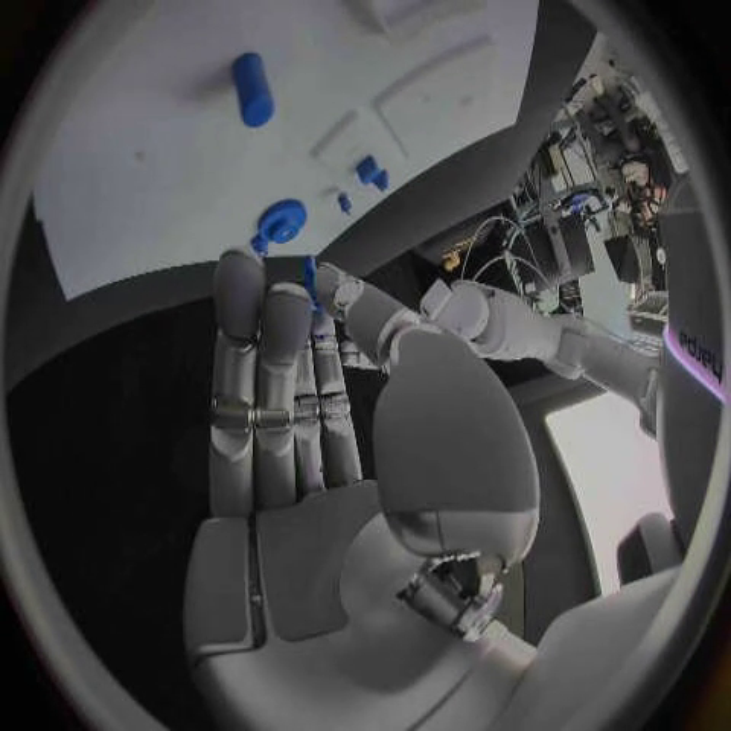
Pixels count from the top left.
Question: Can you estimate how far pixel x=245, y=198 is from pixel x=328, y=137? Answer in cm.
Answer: About 9.2 centimetres.

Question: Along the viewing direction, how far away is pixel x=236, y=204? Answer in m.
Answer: Somewhere near 0.157 metres.

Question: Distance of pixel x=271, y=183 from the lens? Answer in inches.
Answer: 6.3 inches.

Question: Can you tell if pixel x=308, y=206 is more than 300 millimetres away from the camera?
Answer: no

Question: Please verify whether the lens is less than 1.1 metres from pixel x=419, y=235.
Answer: yes

